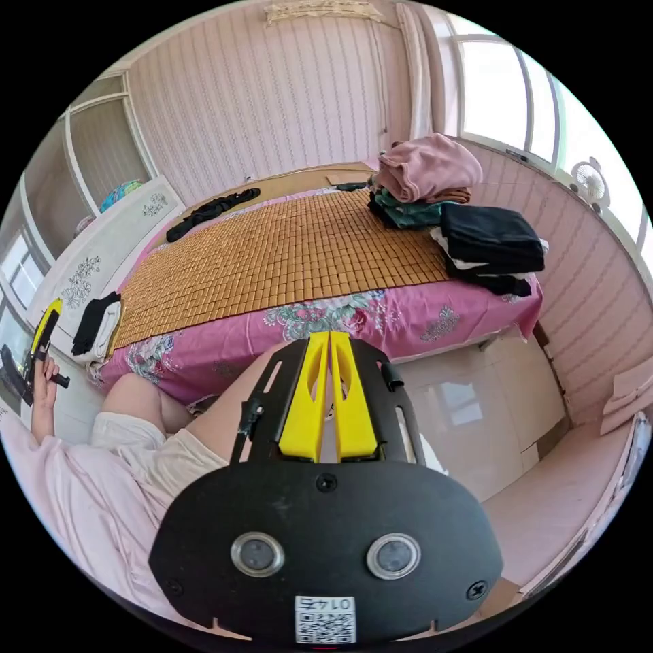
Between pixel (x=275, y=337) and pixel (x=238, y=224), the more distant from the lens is pixel (x=238, y=224).
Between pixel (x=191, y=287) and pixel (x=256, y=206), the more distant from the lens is pixel (x=256, y=206).
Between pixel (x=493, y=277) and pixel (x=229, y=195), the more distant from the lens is pixel (x=229, y=195).
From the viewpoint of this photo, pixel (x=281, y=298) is 421 mm away.
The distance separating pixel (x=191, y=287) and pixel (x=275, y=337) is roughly 394 mm.
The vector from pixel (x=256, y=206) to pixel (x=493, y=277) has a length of 1077 mm.
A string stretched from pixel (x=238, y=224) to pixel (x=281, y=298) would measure 618 mm.
